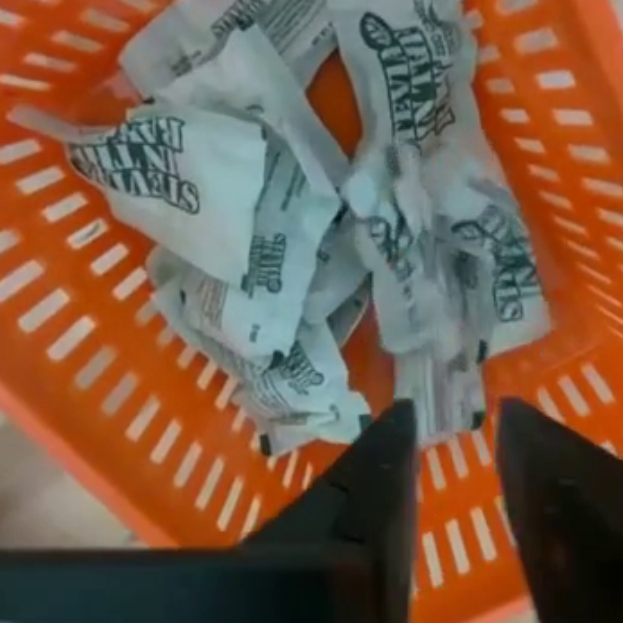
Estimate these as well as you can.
Q: Mirror this picture across its horizontal midline: is the packet at 180,40 now left or right of centre?
A: left
Q: Turned upside down by a half turn, would the image show the packet at 180,40 in its right half?
A: yes
